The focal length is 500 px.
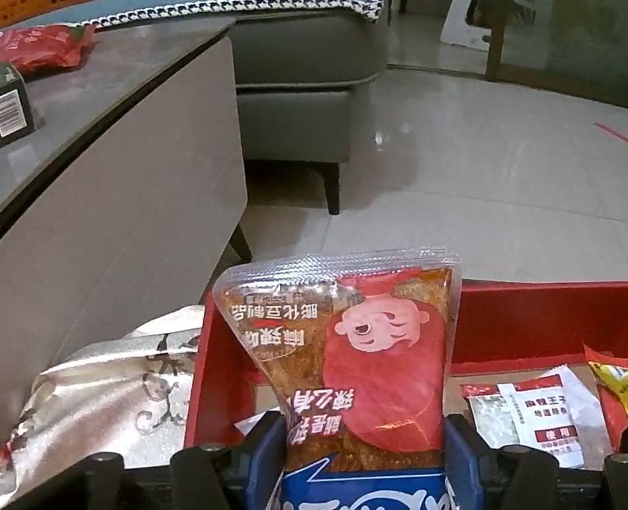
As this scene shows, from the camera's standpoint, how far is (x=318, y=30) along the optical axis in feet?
2.191

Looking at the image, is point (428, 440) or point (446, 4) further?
point (446, 4)

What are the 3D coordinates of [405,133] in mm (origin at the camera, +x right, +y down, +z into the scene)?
(224, -311, 1210)

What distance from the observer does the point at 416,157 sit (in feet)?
3.627

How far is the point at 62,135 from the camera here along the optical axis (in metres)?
0.316

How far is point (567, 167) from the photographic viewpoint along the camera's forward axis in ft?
3.596

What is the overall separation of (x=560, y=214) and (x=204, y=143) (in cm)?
73.5

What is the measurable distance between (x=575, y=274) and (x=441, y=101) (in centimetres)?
79.9

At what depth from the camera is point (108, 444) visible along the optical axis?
0.259 meters

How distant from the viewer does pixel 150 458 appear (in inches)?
10.11

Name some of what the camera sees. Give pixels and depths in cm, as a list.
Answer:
- red spicy-strip packet (354, 358): 14.4 cm

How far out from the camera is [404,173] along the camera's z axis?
3.442 feet

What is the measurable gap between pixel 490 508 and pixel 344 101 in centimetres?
72.2

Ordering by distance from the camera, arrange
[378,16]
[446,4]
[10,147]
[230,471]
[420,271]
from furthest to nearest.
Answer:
[446,4], [378,16], [10,147], [420,271], [230,471]

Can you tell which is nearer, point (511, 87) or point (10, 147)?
point (10, 147)

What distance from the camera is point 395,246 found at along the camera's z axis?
0.855 metres

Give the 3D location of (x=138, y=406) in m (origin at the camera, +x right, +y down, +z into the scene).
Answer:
(-0.111, 0.091, 0.283)

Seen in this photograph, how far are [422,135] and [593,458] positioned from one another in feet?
3.538
